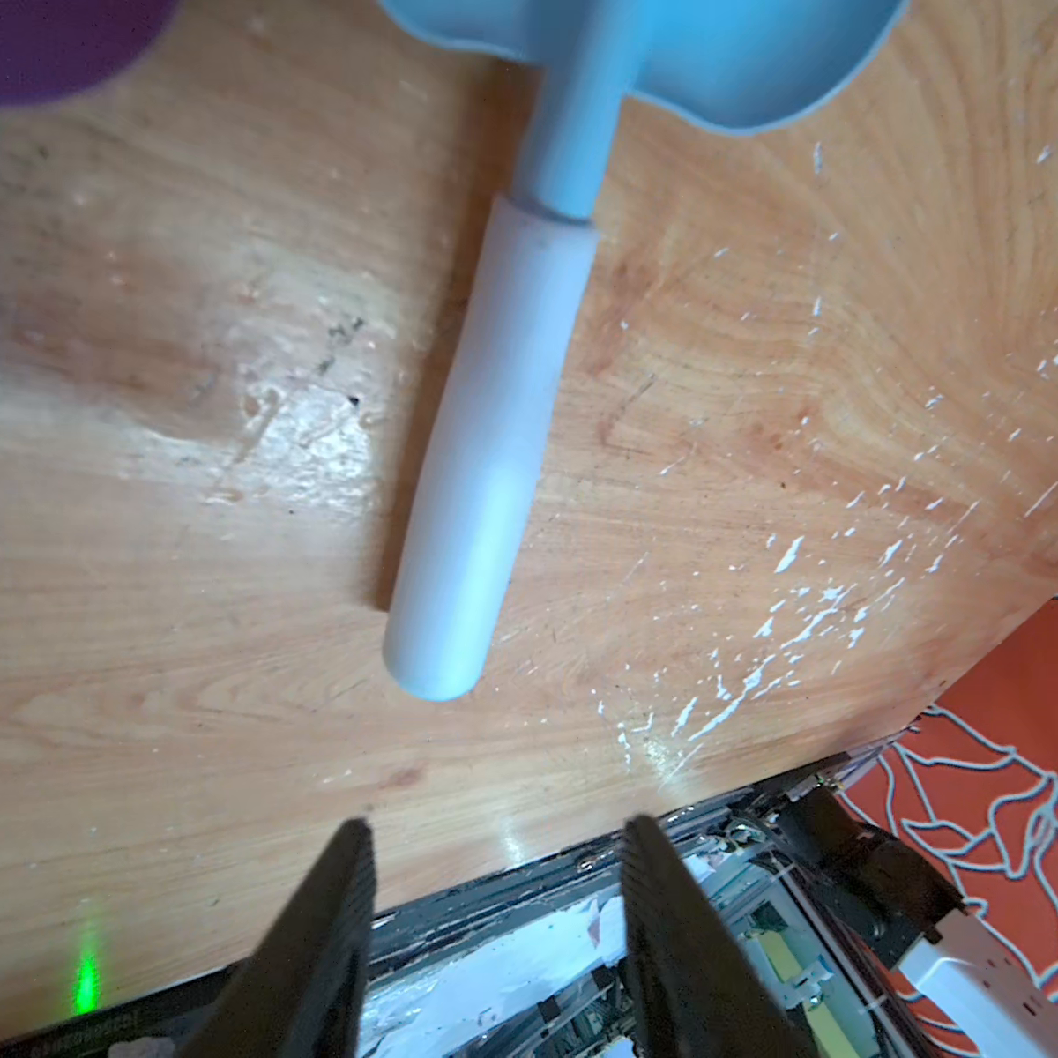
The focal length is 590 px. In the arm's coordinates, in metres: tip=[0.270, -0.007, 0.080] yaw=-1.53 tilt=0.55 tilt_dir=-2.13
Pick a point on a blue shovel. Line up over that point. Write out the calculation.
Blue shovel: at (488, 439)
Going straight down, the gripper lands at: (365, 557)
Gap right in the picture ≈ 0.023 m
Gap up in the picture ≈ 0.037 m
Picture right, in the arm's axes = (cos(yaw), sin(yaw)) = (cos(-1.53), sin(-1.53)) = (0.041, -0.999)
Picture up, in the arm's axes = (-sin(yaw), cos(yaw)) = (0.999, 0.041)
Move = gap right * picture right + gap up * picture up = 0.023 * (0.041, -0.999) + 0.037 * (0.999, 0.041) = (0.038, -0.021) m
New position = tip + move = (0.270, -0.007) + (0.038, -0.021) = (0.308, -0.028) m
Distance to move = sqrt(0.038^2 + (-0.021)^2) = 0.043 m
Lined up before moving (within 0.02 m)? 0.043 >= 0.02, so no
